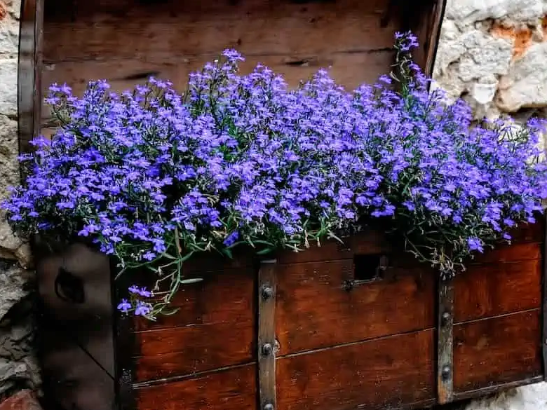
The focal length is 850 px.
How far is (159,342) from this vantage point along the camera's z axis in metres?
1.82

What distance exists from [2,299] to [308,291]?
2.81 feet

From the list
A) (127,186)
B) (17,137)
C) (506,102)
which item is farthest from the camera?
(506,102)

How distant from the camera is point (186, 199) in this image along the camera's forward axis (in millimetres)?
1742

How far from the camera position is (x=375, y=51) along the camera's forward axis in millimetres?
2580

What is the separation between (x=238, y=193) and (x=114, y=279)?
0.31 metres

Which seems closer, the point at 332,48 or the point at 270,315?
the point at 270,315

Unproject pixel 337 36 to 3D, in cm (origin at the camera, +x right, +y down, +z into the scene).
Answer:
(19, -49, 251)

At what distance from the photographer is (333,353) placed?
6.69 ft

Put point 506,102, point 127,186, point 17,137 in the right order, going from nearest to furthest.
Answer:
point 127,186 < point 17,137 < point 506,102

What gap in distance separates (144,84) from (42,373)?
85cm

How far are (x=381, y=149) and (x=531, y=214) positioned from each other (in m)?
0.47

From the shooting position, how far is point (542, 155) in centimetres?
297

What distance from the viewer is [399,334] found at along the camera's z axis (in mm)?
2140

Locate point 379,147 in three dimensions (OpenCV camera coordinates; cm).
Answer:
(26, -14, 207)

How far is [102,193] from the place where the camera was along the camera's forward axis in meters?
1.80

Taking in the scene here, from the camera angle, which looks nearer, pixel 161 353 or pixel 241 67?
pixel 161 353

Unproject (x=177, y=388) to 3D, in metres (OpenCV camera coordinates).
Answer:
(-0.21, 0.40, 1.85)

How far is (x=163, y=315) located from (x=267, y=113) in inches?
21.0

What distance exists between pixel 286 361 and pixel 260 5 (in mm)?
998

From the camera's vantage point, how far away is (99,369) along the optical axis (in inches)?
75.3

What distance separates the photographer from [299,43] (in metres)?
2.46

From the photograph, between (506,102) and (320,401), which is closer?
(320,401)
